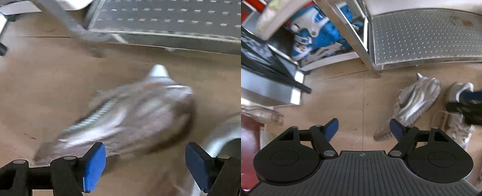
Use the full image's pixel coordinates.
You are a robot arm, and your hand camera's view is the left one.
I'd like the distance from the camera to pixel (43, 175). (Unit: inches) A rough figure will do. 3 inches
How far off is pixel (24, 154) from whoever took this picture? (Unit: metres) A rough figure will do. 0.43 metres
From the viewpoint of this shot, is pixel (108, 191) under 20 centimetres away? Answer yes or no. no
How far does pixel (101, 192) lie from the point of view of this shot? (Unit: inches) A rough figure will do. 13 inches
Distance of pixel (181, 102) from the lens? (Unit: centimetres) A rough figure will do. 27 centimetres
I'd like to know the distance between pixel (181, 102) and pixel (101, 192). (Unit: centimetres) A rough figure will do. 18 centimetres
